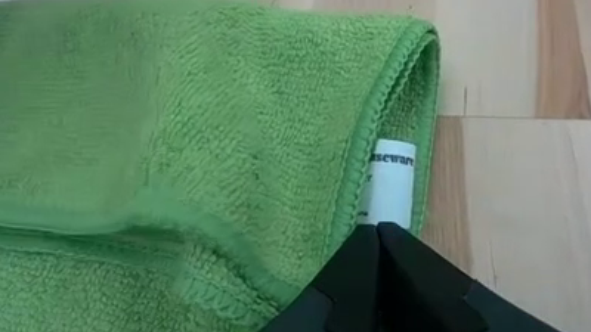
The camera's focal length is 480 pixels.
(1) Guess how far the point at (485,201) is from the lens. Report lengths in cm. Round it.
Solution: 12 cm
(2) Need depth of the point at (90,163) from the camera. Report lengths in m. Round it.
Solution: 0.14 m
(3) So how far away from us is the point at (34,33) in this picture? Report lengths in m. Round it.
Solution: 0.17 m
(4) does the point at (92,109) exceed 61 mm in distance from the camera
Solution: Yes
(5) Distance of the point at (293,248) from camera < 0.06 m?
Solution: No
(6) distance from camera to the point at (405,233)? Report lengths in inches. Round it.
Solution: 4 in
